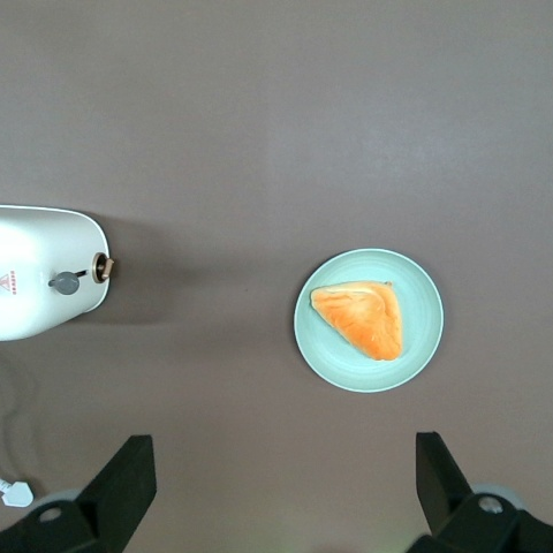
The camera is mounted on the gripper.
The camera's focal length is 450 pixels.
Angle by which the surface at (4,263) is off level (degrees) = 2
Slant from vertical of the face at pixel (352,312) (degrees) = 77
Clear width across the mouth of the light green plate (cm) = 17.9
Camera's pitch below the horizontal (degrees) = 79
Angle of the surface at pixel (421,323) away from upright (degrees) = 81
